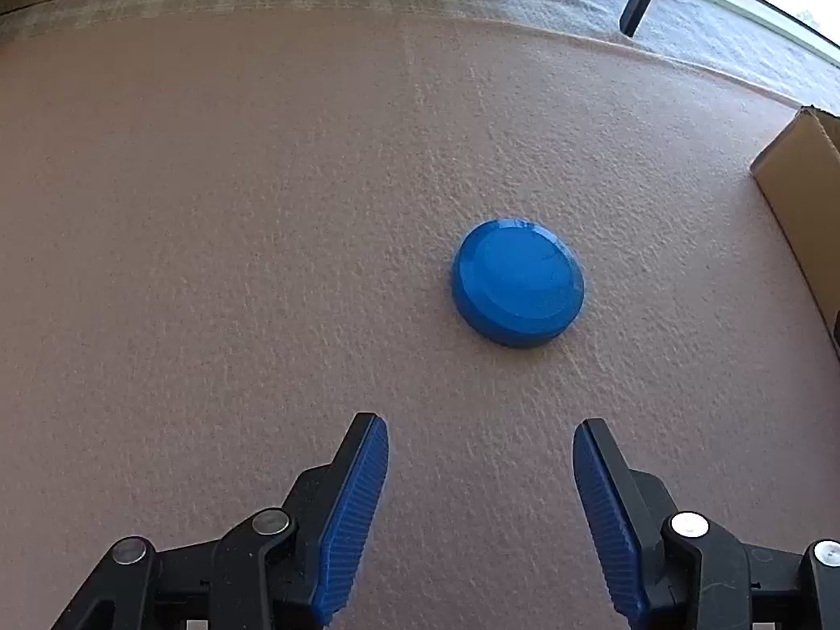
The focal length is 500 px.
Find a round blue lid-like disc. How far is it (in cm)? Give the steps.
Pixel: (516, 279)
Edge pixels: (462, 242), (569, 323)
Size in pixels = √((569 − 462)² + (323 − 242)²) = 134 px
Physical size ≈ 4.9 cm
Distance = focal length × physical size / size in pixels = 500 × 4.9 / 134 = 18.3 cm
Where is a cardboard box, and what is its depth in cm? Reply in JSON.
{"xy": [825, 173], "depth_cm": 23.7}
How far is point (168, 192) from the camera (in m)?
0.165
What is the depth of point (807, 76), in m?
0.499
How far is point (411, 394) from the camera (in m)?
0.161
